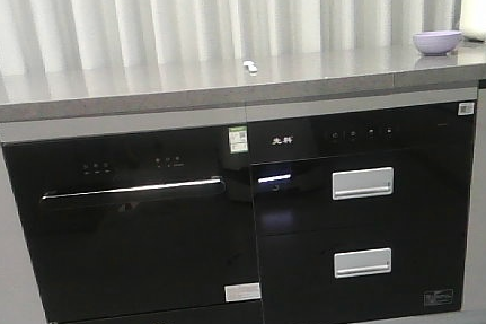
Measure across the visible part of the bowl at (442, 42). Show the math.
Actual size ≈ 11.8 cm
Endpoints: (414, 42), (458, 42)
Size in pixels = 458 − 414 = 44 px
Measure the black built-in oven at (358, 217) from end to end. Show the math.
Actual size ≈ 58.2 cm
Endpoints: (256, 227), (467, 207)
Size in pixels = √((467 − 256)² + (227 − 207)²) = 212 px
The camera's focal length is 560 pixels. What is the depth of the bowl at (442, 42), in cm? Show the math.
Distance = focal length × actual size / size in pixels = 560 × 11.8 / 44 = 150.2 cm
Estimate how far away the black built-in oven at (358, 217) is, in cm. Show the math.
Distance = focal length × actual size / size in pixels = 560 × 58.2 / 212 = 153.7 cm
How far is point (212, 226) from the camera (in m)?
1.481
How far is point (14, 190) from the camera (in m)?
1.381
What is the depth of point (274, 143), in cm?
141.5
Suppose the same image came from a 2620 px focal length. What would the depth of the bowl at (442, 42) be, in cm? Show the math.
Distance = focal length × actual size / size in pixels = 2620 × 11.8 / 44 = 702.6 cm
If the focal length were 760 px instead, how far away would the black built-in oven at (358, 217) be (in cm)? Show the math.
Distance = focal length × actual size / size in pixels = 760 × 58.2 / 212 = 208.6 cm
